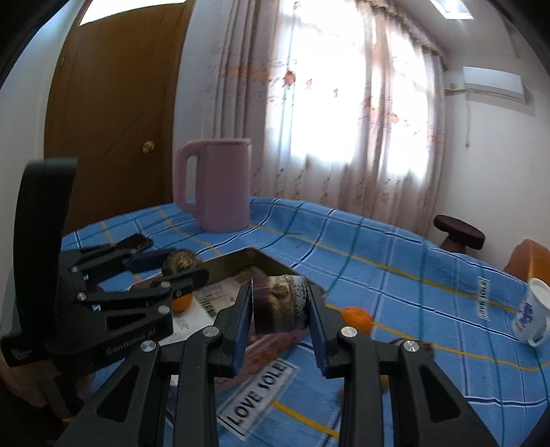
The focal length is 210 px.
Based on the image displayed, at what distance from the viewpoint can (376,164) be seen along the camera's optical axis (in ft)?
4.544

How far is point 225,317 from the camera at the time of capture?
0.305 feet

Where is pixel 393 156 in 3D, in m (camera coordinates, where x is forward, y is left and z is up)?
(1.450, -0.950, 0.656)

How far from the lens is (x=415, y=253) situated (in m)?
0.356

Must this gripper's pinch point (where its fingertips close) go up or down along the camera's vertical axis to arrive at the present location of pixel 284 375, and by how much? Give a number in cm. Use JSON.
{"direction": "down", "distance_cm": 10.1}

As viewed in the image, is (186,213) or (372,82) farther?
(372,82)

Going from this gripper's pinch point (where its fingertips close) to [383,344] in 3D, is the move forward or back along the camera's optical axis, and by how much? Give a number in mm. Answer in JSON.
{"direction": "back", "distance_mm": 58}

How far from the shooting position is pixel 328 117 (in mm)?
1131

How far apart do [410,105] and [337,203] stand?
4.032 feet

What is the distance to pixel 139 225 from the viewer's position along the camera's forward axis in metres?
0.429

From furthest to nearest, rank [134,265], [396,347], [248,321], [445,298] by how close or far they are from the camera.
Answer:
[445,298], [134,265], [248,321], [396,347]

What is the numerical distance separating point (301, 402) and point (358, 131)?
4.844ft

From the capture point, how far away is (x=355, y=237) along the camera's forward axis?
1.399 feet

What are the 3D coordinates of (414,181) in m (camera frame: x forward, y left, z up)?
(1.699, -1.345, 0.542)

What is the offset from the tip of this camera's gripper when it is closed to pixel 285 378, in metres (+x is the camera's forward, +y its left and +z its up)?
(0.045, -0.007, -0.102)

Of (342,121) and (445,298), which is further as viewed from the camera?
(342,121)

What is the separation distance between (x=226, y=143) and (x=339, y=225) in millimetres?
305

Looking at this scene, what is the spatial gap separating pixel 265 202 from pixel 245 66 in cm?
83.8

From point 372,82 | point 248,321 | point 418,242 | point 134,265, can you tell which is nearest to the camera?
point 248,321

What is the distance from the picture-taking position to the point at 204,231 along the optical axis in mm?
472

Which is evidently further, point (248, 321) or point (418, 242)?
point (418, 242)

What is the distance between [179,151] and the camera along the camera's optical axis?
0.384 meters

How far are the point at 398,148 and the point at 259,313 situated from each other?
6.148 ft

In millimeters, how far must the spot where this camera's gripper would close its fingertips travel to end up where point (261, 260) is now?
195

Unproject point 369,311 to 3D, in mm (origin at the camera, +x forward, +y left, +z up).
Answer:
(267, -131, -106)

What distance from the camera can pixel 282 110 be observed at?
1009 mm

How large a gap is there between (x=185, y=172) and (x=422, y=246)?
0.520 meters
